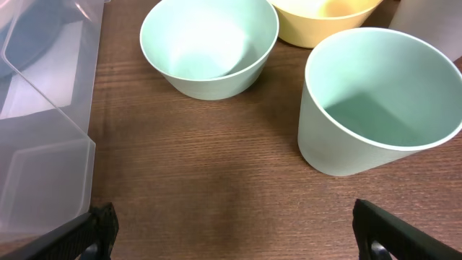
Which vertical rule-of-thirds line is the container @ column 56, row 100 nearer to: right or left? left
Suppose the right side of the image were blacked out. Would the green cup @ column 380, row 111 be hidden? yes
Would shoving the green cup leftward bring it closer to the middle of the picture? yes
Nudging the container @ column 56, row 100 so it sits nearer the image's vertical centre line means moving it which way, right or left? right
